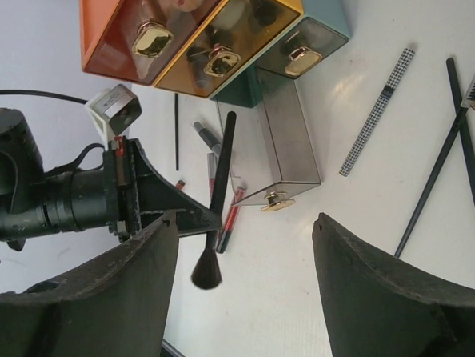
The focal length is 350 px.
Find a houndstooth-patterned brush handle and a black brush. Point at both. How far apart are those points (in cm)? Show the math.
Houndstooth-patterned brush handle: pixel (407, 54), depth ≈ 30.5 cm
Black brush: pixel (207, 278), depth ≈ 32.9 cm
Difference across the image ≈ 27.3 cm
Depth difference = 32.9 - 30.5 = 2.4 cm
Distance = sqrt(difference across the image^2 + depth difference^2) = sqrt(27.3^2 + 2.4^2) = 27.4 cm
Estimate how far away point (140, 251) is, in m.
0.099
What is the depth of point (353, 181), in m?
0.347
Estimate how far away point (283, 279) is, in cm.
41.6
